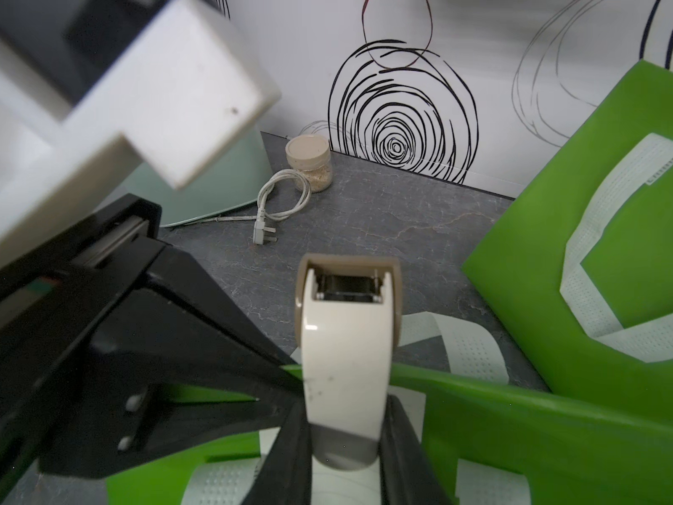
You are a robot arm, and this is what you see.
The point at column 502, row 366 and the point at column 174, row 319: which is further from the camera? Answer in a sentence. Comparing how far the point at column 502, row 366 and the point at column 174, row 319 are from the camera, the farther is the point at column 502, row 366.
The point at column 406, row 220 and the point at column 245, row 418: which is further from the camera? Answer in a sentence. Comparing how far the point at column 406, row 220 and the point at column 245, row 418 are from the camera, the farther is the point at column 406, row 220.
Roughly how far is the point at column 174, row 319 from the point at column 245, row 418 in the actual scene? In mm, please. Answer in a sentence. The point at column 174, row 319 and the point at column 245, row 418 are 48 millimeters apart.
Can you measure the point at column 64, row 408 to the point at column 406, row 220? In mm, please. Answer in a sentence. The 3D distance between the point at column 64, row 408 and the point at column 406, row 220 comes to 446 millimeters.
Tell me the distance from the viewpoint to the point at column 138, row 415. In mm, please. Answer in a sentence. Looking through the camera, the point at column 138, row 415 is about 94 millimeters away.
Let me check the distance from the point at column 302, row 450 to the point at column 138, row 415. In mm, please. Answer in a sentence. As the crow flies, the point at column 302, row 450 to the point at column 138, row 415 is 58 millimeters.
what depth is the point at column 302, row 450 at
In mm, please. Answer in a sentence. The camera is separated from the point at column 302, row 450 by 76 millimeters.
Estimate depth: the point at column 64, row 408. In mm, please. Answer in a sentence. The camera sees the point at column 64, row 408 at a depth of 78 millimeters.
